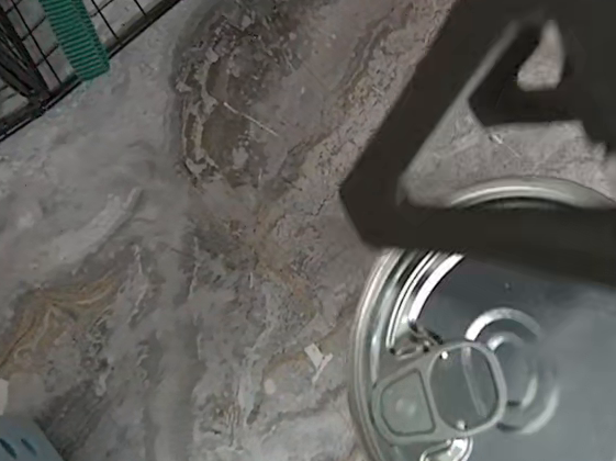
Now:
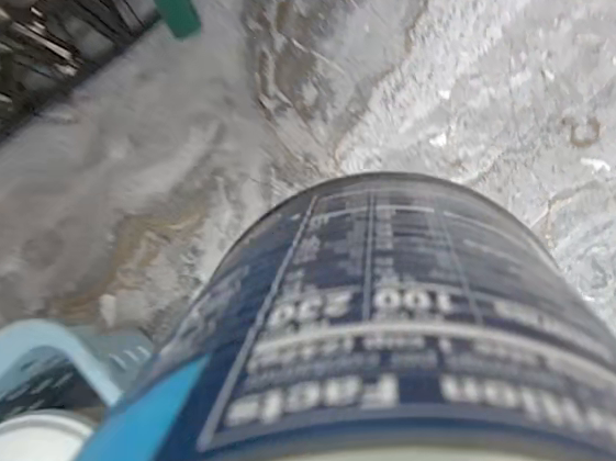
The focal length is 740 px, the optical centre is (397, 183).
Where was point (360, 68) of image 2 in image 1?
[295, 131]
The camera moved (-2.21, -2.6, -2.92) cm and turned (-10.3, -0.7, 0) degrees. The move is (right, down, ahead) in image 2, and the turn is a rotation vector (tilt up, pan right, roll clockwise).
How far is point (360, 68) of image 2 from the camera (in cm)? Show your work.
In image 1: (295, 131)
Lens distortion: small, but non-square pixels can throw off triangulation
Depth ≈ 32.0 cm
